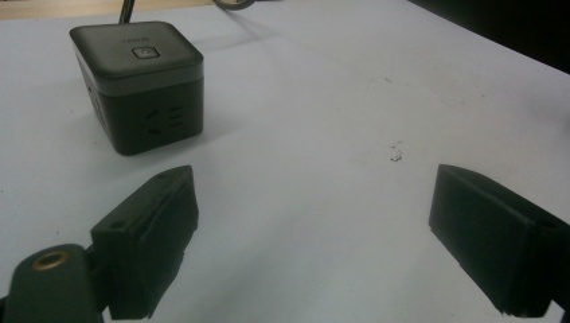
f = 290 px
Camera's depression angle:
46°
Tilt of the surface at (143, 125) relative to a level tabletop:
90°
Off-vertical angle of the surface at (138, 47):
89°
